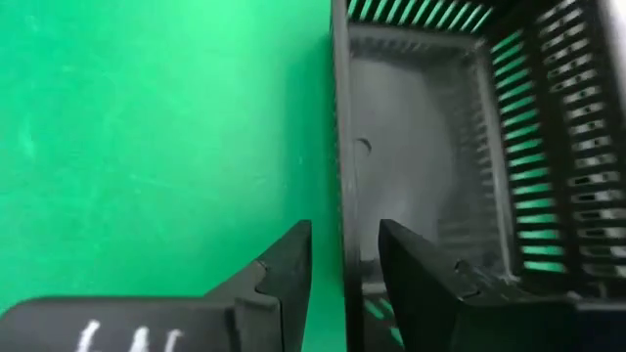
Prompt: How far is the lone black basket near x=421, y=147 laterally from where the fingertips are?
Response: right 42 mm

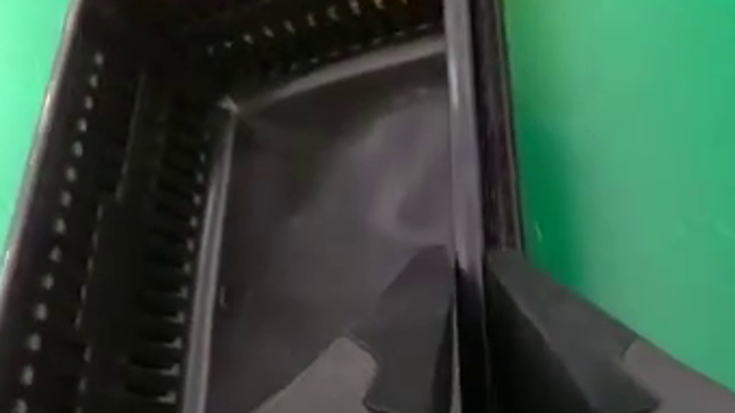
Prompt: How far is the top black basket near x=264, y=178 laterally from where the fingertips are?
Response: left 50 mm

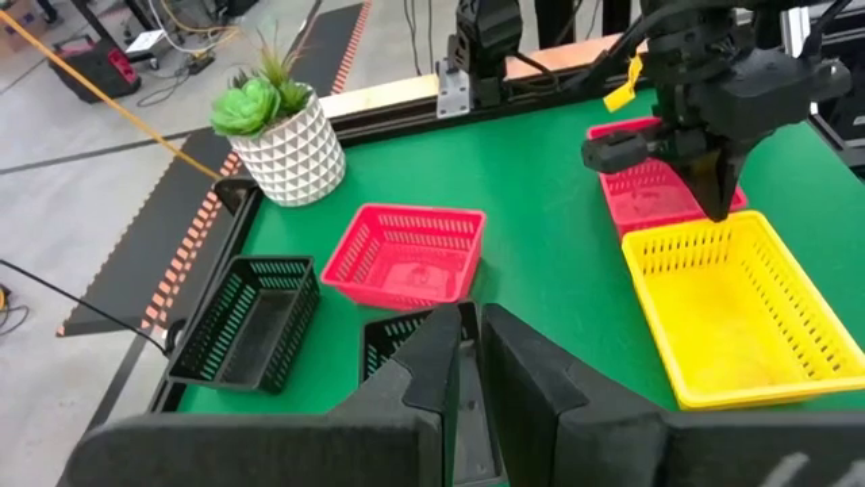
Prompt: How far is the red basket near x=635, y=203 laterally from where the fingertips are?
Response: right 211 mm

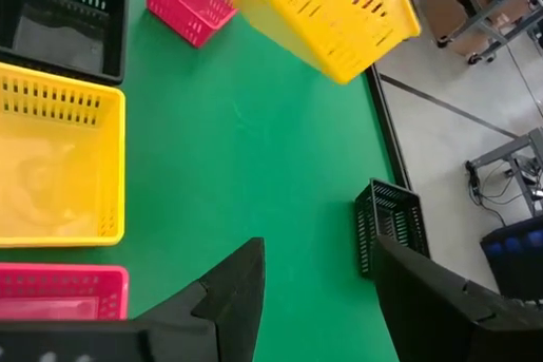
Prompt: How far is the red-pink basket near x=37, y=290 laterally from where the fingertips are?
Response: left 208 mm

